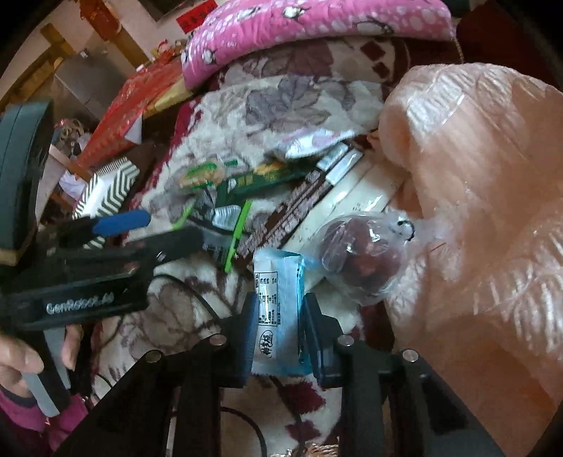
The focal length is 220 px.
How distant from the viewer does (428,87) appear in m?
0.095

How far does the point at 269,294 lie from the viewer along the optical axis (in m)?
0.114

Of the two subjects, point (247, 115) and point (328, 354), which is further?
point (247, 115)

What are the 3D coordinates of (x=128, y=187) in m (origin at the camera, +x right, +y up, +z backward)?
(-0.255, 0.093, -0.296)

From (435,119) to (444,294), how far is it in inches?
4.42

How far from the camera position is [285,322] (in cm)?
10.9

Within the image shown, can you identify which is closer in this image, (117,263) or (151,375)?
(151,375)

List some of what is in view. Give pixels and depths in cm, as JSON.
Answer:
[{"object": "light blue packet", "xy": [280, 313], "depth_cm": 11.1}]

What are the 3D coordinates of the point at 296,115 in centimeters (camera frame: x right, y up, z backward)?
(2.4, 17.0, -25.1)

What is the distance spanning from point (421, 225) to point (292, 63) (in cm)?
32.4

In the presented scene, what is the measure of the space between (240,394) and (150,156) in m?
0.424

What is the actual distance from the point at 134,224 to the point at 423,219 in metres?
0.241

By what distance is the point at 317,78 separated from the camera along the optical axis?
0.242m

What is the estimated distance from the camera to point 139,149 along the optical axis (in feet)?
1.216

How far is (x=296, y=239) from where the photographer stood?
15.9 centimetres

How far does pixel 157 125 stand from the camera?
1.906ft

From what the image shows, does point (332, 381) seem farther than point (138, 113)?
No

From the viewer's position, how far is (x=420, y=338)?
10.7 centimetres
